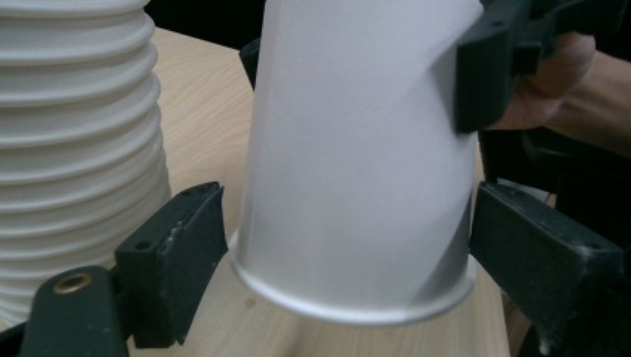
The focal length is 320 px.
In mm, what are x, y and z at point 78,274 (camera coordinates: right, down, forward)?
(-47, 19, 63)

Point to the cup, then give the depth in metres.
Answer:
(357,164), 0.079 metres

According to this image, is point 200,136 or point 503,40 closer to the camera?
point 503,40

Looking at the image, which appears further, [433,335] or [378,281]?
[433,335]

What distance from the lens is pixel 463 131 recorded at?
82 millimetres

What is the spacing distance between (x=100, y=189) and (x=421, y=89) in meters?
0.115

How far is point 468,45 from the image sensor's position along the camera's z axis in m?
0.070

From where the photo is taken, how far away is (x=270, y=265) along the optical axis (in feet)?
0.302

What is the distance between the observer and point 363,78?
0.243 ft

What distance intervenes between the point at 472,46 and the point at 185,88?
0.382 m

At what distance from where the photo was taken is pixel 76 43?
3.58 inches

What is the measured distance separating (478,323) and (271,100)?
19.8 centimetres

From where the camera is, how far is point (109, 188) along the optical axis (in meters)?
0.121

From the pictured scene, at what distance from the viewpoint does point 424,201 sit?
0.083 metres

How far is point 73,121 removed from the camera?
0.328ft

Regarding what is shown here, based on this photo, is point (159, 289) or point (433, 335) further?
point (433, 335)

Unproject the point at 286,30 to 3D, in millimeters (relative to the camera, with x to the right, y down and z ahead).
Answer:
(-7, -37, 80)

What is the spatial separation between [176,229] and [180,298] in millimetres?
15
